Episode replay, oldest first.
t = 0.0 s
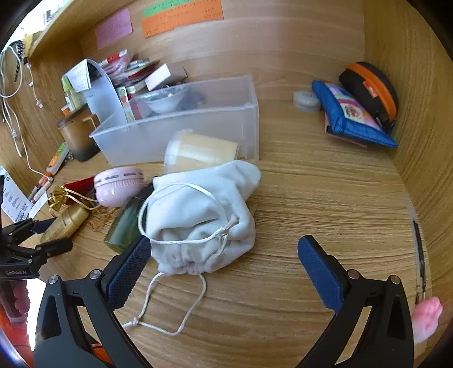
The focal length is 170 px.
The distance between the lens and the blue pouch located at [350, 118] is 18.4 cm.
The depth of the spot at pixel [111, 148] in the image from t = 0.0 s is 23.0 cm.
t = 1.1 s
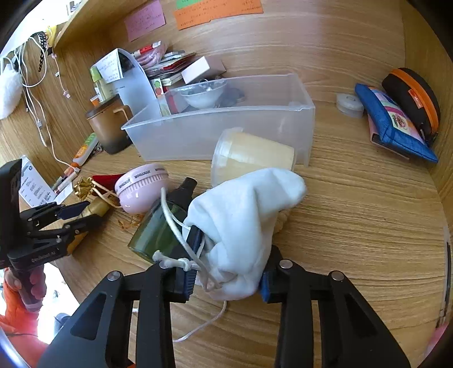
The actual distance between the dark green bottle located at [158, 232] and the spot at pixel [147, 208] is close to 3.6 cm.
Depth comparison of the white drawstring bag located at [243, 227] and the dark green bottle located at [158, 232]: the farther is the dark green bottle.
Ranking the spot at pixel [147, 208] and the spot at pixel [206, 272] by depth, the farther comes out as the spot at pixel [147, 208].
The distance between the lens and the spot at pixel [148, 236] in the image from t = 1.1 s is 12.8 cm.
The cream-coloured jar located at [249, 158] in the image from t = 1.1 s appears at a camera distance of 13.7 cm.
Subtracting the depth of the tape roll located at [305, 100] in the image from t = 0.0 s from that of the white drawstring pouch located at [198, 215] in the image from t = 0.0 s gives -18.4 cm.
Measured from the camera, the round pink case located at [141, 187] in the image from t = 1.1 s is 14.7 cm away.
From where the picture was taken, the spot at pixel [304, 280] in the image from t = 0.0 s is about 11.9 cm away.
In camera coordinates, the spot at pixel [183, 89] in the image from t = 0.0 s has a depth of 30.0 cm.
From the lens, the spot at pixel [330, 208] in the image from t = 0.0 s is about 16.1 cm away.
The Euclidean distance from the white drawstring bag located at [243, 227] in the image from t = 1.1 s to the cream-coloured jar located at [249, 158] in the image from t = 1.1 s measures 7.3 cm.
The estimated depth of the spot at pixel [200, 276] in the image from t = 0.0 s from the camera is 13.4 cm.
